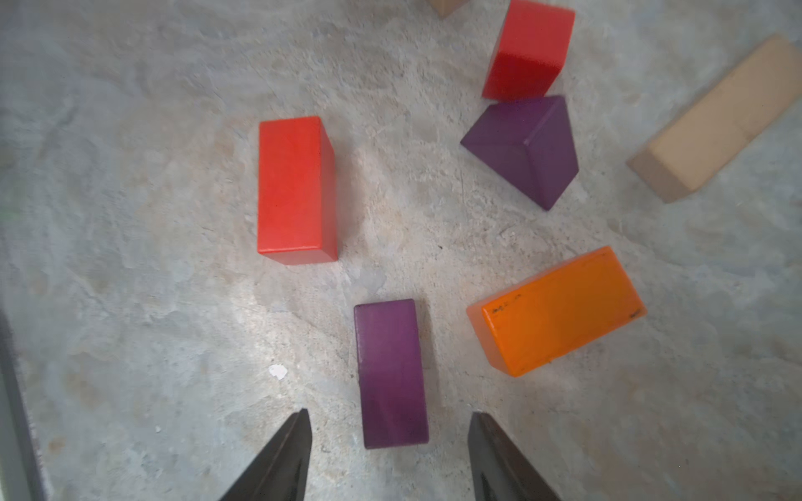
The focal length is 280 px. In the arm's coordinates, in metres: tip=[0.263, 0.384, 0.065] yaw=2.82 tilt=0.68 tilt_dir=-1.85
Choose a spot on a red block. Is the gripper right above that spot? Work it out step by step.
Red block: pixel (295, 191)
Where the gripper would land: (396, 396)
Offset right in the image ≈ -0.046 m
Offset up in the image ≈ 0.083 m
Image right, in the arm's axes = (cos(yaw), sin(yaw)) = (cos(2.82), sin(2.82)) = (-0.949, 0.316)
Image up, in the arm's axes = (-sin(yaw), cos(yaw)) = (-0.316, -0.949)
Move = offset right × image right + offset up × image up = -0.046 × (-0.949, 0.316) + 0.083 × (-0.316, -0.949) = (0.017, -0.093) m
Target = tip + move = (0.263, 0.384) + (0.017, -0.093) = (0.280, 0.291) m
Length of the move = √(0.017² + (-0.093)²) = 0.095 m
Lined up (within 0.02 m)? 0.095 ≥ 0.02, so no
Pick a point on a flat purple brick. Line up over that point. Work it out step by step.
Flat purple brick: pixel (391, 373)
Where the gripper would land: (396, 396)
Offset right in the image ≈ -0.002 m
Offset up in the image ≈ 0.010 m
Image right, in the arm's axes = (cos(yaw), sin(yaw)) = (cos(2.82), sin(2.82)) = (-0.949, 0.316)
Image up, in the arm's axes = (-sin(yaw), cos(yaw)) = (-0.316, -0.949)
Move = offset right × image right + offset up × image up = -0.002 × (-0.949, 0.316) + 0.010 × (-0.316, -0.949) = (-0.001, -0.010) m
Target = tip + move = (0.263, 0.384) + (-0.001, -0.010) = (0.262, 0.374) m
Length of the move = √((-0.001)² + (-0.010)²) = 0.010 m
Lined up to begin with (within 0.02 m)? 0.010 < 0.02, so yes
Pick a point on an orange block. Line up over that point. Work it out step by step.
Orange block: pixel (560, 310)
Where the gripper would land: (396, 396)
Offset right in the image ≈ 0.065 m
Offset up in the image ≈ 0.034 m
Image right, in the arm's axes = (cos(yaw), sin(yaw)) = (cos(2.82), sin(2.82)) = (-0.949, 0.316)
Image up, in the arm's axes = (-sin(yaw), cos(yaw)) = (-0.316, -0.949)
Move = offset right × image right + offset up × image up = 0.065 × (-0.949, 0.316) + 0.034 × (-0.316, -0.949) = (-0.072, -0.012) m
Target = tip + move = (0.263, 0.384) + (-0.072, -0.012) = (0.191, 0.372) m
Length of the move = √((-0.072)² + (-0.012)²) = 0.073 m
Lined up to begin with (within 0.02 m)? 0.073 ≥ 0.02, so no
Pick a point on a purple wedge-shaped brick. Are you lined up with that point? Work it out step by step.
Purple wedge-shaped brick: pixel (527, 147)
Where the gripper would land: (396, 396)
Offset right in the image ≈ 0.058 m
Offset up in the image ≈ 0.101 m
Image right, in the arm's axes = (cos(yaw), sin(yaw)) = (cos(2.82), sin(2.82)) = (-0.949, 0.316)
Image up, in the arm's axes = (-sin(yaw), cos(yaw)) = (-0.316, -0.949)
Move = offset right × image right + offset up × image up = 0.058 × (-0.949, 0.316) + 0.101 × (-0.316, -0.949) = (-0.087, -0.078) m
Target = tip + move = (0.263, 0.384) + (-0.087, -0.078) = (0.176, 0.306) m
Length of the move = √((-0.087)² + (-0.078)²) = 0.117 m
Lined up (within 0.02 m)? 0.117 ≥ 0.02, so no
